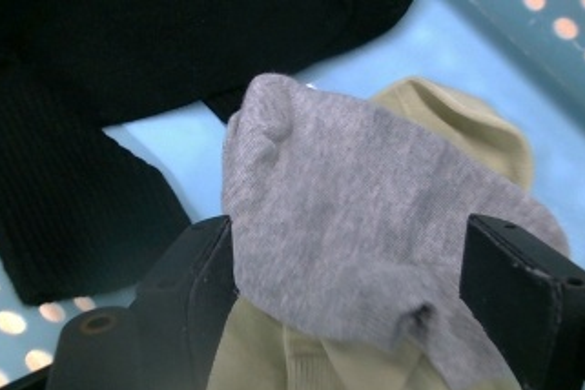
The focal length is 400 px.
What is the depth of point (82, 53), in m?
0.17
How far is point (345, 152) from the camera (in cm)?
13.6
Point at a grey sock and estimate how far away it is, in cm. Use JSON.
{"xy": [352, 192], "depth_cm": 13.8}
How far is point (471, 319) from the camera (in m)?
0.13
